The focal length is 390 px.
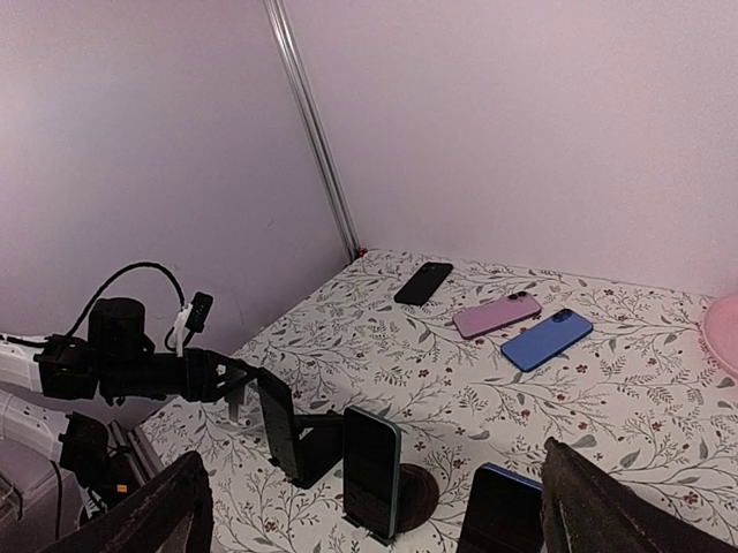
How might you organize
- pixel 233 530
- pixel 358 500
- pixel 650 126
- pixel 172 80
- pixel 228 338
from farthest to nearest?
pixel 228 338
pixel 172 80
pixel 650 126
pixel 233 530
pixel 358 500

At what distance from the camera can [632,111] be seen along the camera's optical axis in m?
0.461

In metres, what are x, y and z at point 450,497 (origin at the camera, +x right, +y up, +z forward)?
(0.090, -0.251, 0.387)

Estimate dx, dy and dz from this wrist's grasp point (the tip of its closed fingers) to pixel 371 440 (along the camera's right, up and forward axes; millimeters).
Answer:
(0, -106, 258)

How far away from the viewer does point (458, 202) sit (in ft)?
2.545

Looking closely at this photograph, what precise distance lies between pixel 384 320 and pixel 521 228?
0.315 m

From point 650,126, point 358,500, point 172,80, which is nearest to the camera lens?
point 358,500

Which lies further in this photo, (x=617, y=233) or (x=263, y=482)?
(x=617, y=233)

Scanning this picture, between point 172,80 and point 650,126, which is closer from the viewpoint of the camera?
point 650,126

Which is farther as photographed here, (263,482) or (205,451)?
(205,451)

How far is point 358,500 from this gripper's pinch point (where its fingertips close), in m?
0.338

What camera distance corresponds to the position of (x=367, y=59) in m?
0.729

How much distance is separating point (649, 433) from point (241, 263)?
81.8 centimetres

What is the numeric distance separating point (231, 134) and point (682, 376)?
3.032 ft

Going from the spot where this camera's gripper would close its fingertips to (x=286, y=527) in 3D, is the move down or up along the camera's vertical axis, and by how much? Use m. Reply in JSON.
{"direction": "down", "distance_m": 0.253}

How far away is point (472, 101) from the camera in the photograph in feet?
2.097

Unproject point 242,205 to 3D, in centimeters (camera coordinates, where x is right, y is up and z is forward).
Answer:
(-28.2, 15.1, 82.9)

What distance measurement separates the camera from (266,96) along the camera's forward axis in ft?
2.690

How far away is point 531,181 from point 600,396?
1.273 ft

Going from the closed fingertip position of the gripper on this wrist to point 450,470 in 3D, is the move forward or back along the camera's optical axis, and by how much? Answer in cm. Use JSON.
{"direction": "forward", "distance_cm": 32.6}

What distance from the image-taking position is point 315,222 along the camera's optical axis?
98.0 centimetres

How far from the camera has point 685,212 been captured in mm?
472

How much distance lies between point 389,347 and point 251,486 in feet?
1.048

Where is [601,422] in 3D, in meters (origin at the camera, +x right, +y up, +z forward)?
(0.282, -0.181, 0.400)

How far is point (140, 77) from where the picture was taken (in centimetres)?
60.7

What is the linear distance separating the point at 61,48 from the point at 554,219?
0.963m

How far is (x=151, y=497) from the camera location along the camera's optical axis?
0.067 metres
